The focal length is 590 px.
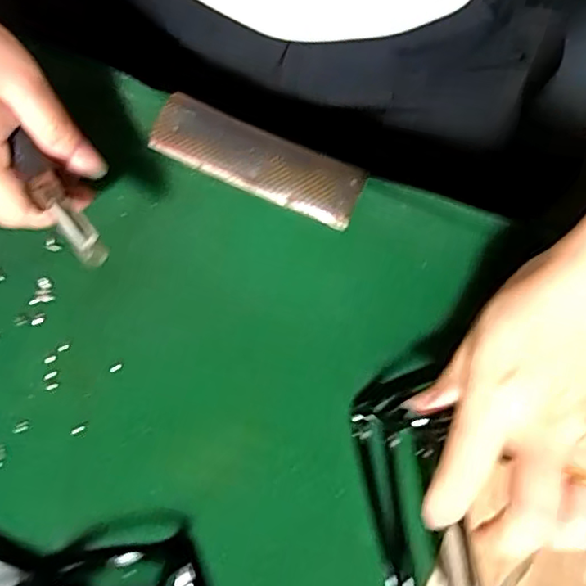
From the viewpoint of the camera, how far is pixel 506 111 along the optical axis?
1.597ft

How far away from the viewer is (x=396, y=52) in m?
0.382

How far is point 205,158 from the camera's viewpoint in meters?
0.314

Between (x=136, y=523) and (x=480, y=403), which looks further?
(x=136, y=523)

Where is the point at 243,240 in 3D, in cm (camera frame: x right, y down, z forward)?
(-2.7, -2.9, 31.6)

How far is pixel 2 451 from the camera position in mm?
304

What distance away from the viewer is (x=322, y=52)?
0.376 meters

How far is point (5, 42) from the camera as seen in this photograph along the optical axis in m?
0.236

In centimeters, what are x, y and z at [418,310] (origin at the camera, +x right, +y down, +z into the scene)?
(6.6, 0.8, 31.6)

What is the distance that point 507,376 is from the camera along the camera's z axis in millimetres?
242

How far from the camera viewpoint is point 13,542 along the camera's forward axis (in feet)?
0.986

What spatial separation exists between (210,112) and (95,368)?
0.150 m

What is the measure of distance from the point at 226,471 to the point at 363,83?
0.257 meters

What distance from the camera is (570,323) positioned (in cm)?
23.4

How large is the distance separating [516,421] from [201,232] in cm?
17.5

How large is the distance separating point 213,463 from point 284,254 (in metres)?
0.111

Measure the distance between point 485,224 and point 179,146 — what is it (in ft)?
0.560

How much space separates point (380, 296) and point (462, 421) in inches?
3.31

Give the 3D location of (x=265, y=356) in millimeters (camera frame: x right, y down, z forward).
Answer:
(-15, 31, 311)

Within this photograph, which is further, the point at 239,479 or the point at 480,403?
the point at 239,479
